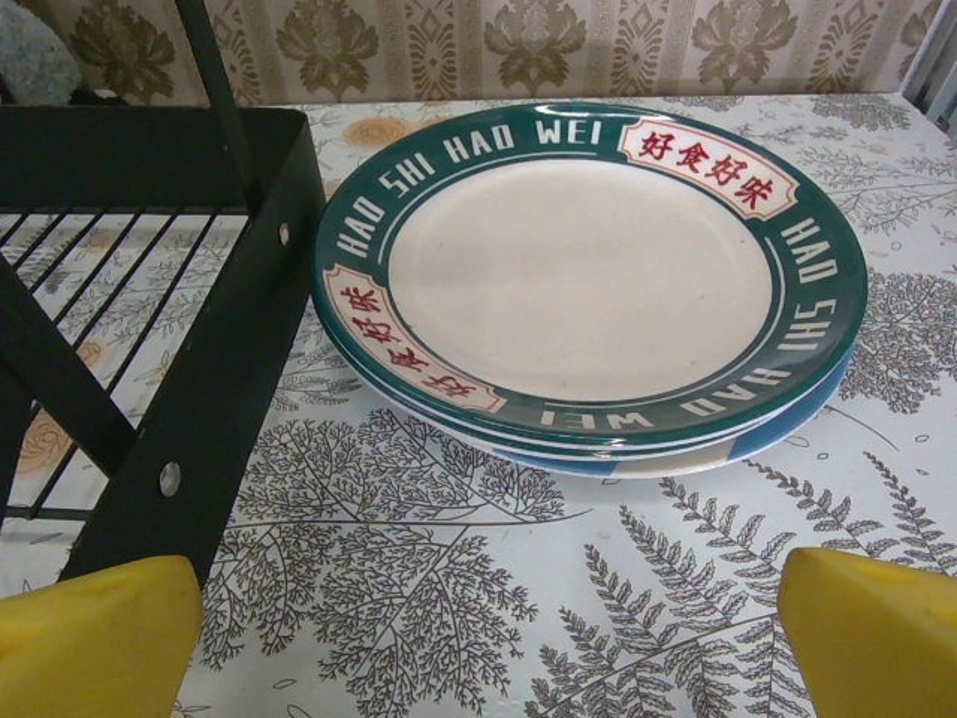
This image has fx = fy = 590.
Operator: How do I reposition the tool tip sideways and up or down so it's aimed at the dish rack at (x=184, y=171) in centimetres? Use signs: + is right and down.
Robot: [-12.7, -4.0]
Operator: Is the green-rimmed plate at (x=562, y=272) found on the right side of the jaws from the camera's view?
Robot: yes
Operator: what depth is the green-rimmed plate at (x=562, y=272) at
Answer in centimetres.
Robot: 23.3
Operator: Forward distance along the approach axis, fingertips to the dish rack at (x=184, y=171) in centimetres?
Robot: 19.0
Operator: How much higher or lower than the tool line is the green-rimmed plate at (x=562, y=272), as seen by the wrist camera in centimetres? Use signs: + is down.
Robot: -0.4
